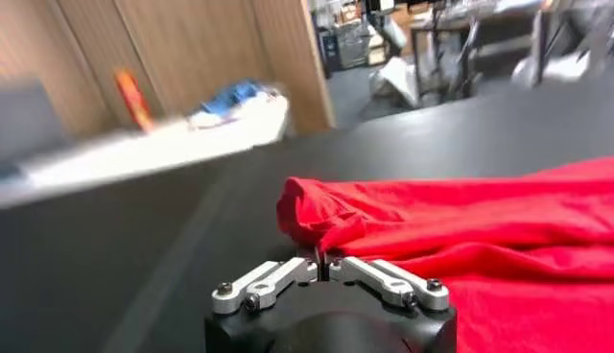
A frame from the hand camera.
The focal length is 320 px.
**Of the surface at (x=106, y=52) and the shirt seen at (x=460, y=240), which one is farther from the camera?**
The surface at (x=106, y=52) is further away.

